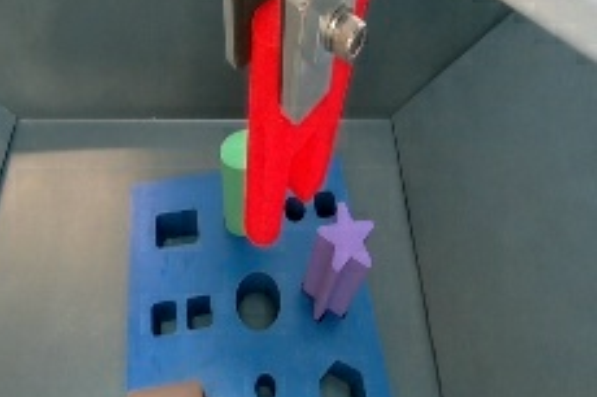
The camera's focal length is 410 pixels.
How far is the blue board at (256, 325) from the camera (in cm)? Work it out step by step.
Actual span ≈ 22.4 cm
Opposite edges: (131, 325), (372, 325)
Span in pixels = 372 - 131 = 241 px
Distance from the camera = focal length · actual span / span in pixels = 410 · 22.4 / 241 = 38.1 cm
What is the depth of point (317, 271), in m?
0.34
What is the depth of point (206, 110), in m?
0.52
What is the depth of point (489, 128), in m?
0.43
